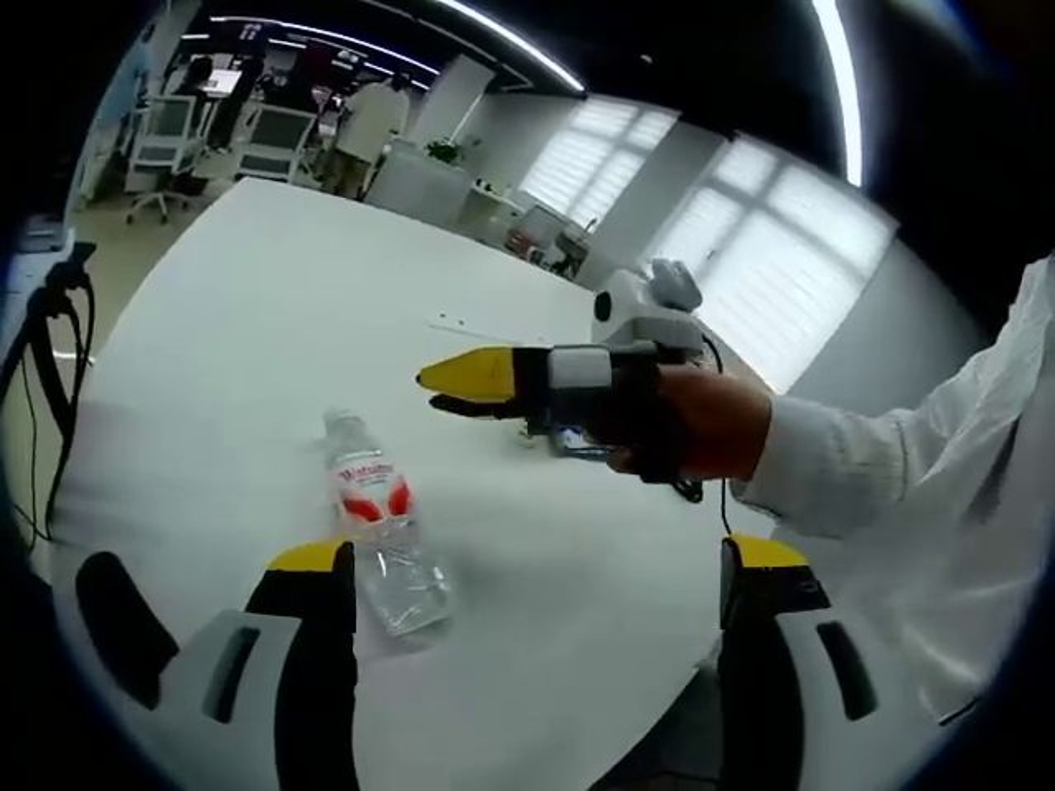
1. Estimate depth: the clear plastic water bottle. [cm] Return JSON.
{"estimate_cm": 18.3}
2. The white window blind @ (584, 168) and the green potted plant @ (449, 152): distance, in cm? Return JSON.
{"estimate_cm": 157.2}
